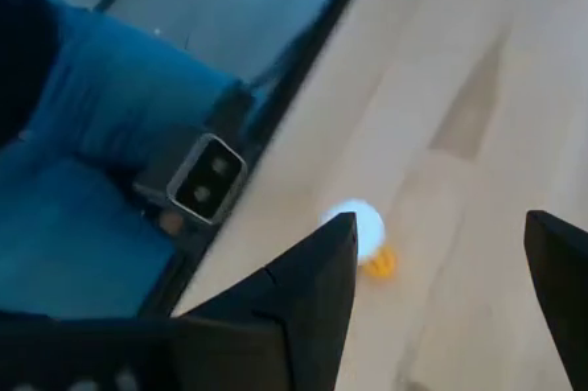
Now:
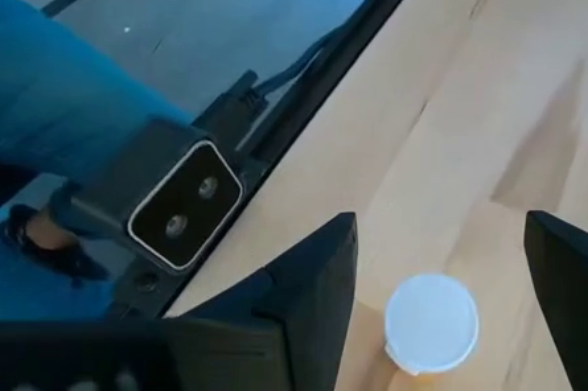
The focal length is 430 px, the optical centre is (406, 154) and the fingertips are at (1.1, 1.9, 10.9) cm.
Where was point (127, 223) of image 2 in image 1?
[170, 195]
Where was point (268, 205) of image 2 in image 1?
[266, 172]
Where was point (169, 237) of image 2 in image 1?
[200, 201]
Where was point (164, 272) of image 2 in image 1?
[201, 226]
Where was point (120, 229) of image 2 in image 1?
[166, 199]
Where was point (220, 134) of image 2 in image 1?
[222, 130]
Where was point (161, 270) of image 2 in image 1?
[199, 224]
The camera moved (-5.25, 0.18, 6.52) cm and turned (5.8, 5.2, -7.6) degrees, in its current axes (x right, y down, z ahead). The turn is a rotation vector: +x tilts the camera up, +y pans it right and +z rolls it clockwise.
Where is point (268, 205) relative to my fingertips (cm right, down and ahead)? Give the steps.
In image 1: (266, 172)
Lens distortion: small
Without the rotation = (266, 172) rotated by (-5.8, -5.2, 7.6) degrees = (216, 195)
Disparity in x = 216 - 268 = -52 px
Pixels from centre = 216 - 406 = -190 px
Depth = (focal length * move right - pixels from centre * move ahead) / disparity = (430 * (-5.25) - (-190) * 6.52) / (-52) = (-2257.5 - (-1238.8)) / (-52) = -1018.7 / (-52) = 19.6 cm
Right of the camera = (x - centre x) * depth / focal length = (268 - 406) * 19.6 / 430 = -6.3 cm
Down from the camera = (y - centre y) * depth / focal length = (205 - 154) * 19.6 / 430 = 2.3 cm
Offset = (right, down, depth) - fingertips = (-6.3, 2.3, 19.6) - (1.1, 1.9, 10.9) = (-7.4, 0.4, 8.7) cm
Would closing now pinch that exact spot? no
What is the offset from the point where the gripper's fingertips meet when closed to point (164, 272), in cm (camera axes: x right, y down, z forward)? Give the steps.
In image 1: (201, 226)
Lens distortion: small
Without the rotation = (201, 226) rotated by (-5.8, -5.2, 7.6) degrees = (135, 244)
Disparity in x = 135 - 164 = -29 px
Pixels from centre = 135 - 406 = -271 px
Depth = (focal length * move right - pixels from centre * move ahead) / disparity = (430 * (-5.25) - (-271) * 6.52) / (-29) = (-2257.5 - (-1766.92)) / (-29) = -490.58 / (-29) = 16.9 cm
Right of the camera = (x - centre x) * depth / focal length = (164 - 406) * 16.9 / 430 = -9.5 cm
Down from the camera = (y - centre y) * depth / focal length = (272 - 154) * 16.9 / 430 = 4.6 cm
Offset = (right, down, depth) - fingertips = (-9.5, 4.6, 16.9) - (1.1, 1.9, 10.9) = (-10.6, 2.7, 6.0) cm
Would closing now pinch that exact spot? no
